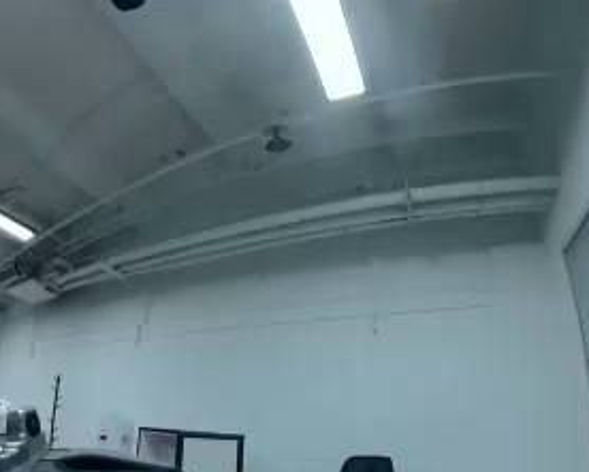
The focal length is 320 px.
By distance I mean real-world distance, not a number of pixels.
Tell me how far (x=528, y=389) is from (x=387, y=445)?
3.348 ft

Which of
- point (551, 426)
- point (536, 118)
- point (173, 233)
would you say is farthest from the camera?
point (173, 233)

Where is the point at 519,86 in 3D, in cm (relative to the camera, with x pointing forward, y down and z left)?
(223.9, -128.3, -169.6)

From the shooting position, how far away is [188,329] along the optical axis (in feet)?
9.748

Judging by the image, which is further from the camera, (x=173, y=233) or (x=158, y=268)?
(x=173, y=233)

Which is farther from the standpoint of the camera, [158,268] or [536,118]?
[158,268]

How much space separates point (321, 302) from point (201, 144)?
1.930m

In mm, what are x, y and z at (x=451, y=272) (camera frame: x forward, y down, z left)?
(2311, 232, -1198)

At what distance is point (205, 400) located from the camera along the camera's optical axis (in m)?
2.464

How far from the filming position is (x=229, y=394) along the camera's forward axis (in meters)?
2.413

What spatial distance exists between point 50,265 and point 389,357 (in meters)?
4.292

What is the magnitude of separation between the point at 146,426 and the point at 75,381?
147.5 centimetres

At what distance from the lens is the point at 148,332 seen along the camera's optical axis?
10.469 feet

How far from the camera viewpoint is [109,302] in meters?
3.760

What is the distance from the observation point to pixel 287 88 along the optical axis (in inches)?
105.93

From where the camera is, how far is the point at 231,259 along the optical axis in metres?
3.264

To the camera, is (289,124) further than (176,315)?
No

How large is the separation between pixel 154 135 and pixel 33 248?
99.62 inches

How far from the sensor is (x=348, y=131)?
9.564 feet

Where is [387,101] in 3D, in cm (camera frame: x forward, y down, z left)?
(254.7, -108.8, -70.6)

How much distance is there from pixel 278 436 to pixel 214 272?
1.775 meters

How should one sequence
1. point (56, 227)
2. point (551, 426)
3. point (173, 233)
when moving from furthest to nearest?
1. point (173, 233)
2. point (56, 227)
3. point (551, 426)

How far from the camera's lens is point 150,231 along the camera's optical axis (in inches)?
147.26
